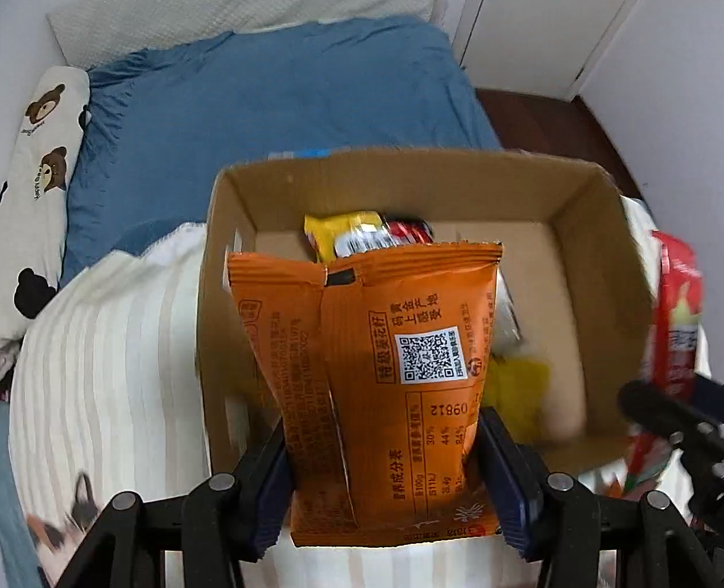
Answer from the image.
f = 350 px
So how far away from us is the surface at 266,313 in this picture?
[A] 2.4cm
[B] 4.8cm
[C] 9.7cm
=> [C] 9.7cm
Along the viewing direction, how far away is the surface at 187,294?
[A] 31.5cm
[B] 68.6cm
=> [A] 31.5cm
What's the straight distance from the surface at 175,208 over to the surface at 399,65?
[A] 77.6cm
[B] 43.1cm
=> [A] 77.6cm
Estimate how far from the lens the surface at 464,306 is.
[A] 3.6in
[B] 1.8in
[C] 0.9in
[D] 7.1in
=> [A] 3.6in
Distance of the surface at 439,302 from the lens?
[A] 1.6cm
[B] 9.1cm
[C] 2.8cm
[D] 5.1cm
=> [B] 9.1cm
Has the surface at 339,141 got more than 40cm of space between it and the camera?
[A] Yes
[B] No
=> [A] Yes
